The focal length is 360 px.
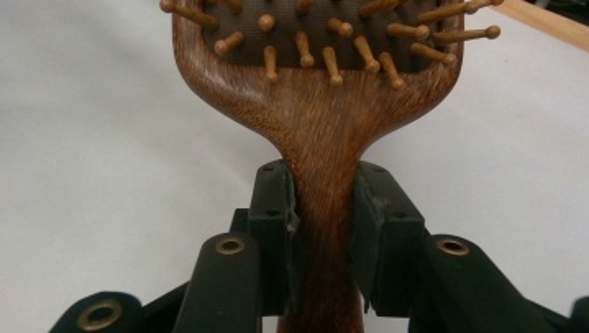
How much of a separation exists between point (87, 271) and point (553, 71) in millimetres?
362

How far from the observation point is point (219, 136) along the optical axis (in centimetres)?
22.0

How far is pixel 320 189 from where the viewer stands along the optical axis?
8.7 cm

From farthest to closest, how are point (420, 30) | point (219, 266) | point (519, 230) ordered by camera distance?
1. point (519, 230)
2. point (420, 30)
3. point (219, 266)

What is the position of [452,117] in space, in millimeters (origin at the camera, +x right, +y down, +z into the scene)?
(110, -34, 252)

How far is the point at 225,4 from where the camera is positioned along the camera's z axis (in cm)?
8.4

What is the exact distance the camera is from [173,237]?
177 millimetres

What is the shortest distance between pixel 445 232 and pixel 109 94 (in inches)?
8.83

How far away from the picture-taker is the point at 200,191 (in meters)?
0.195

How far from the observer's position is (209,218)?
18.5cm

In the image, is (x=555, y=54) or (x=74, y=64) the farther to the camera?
(x=555, y=54)

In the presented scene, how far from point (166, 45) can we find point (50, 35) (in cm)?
8.8

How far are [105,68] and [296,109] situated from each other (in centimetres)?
21.8

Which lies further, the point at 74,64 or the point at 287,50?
the point at 74,64

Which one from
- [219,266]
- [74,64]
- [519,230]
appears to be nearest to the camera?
[219,266]

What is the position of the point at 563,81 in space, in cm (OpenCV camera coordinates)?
(21.6, -6.9, 29.2)

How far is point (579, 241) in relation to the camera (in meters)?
0.199

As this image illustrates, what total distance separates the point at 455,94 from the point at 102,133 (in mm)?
244

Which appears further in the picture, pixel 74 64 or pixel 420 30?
pixel 74 64

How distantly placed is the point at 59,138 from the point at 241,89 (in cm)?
17.6

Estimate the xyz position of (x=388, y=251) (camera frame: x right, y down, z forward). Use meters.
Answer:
(0.018, 0.017, 0.070)

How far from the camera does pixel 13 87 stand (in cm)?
22.8

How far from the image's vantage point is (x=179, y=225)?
0.181 m
